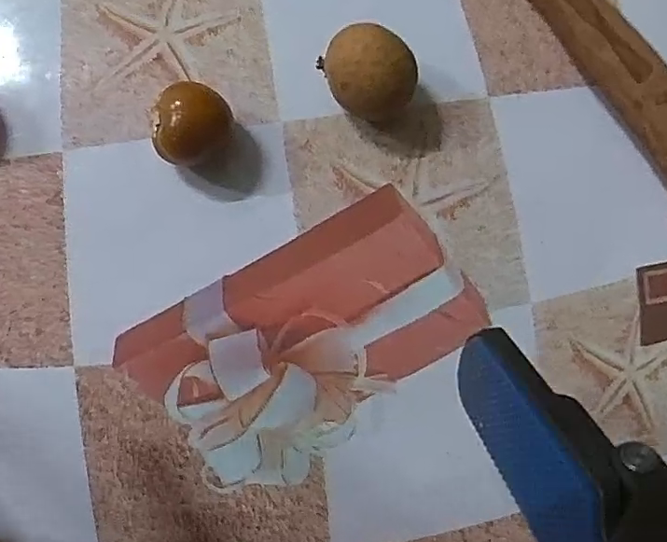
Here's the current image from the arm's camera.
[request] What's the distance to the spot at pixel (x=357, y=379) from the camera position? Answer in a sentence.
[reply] The spot at pixel (x=357, y=379) sits 15.7 cm from the camera.
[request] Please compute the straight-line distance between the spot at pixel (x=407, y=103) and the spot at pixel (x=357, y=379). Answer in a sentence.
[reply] The actual distance between the spot at pixel (x=407, y=103) and the spot at pixel (x=357, y=379) is close to 7.6 cm.
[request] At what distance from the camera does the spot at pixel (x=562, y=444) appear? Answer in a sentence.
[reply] From the viewpoint of this photo, the spot at pixel (x=562, y=444) is 8.2 cm away.
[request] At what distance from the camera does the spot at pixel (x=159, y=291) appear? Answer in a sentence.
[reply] The spot at pixel (x=159, y=291) sits 15.3 cm from the camera.
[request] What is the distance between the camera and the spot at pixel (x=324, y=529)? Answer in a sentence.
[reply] The camera is separated from the spot at pixel (x=324, y=529) by 15.3 cm.
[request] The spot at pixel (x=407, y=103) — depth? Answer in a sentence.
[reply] The distance from the camera to the spot at pixel (x=407, y=103) is 15.2 cm.
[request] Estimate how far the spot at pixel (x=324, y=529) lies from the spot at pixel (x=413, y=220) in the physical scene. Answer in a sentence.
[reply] The vector from the spot at pixel (x=413, y=220) to the spot at pixel (x=324, y=529) has a length of 9.1 cm.
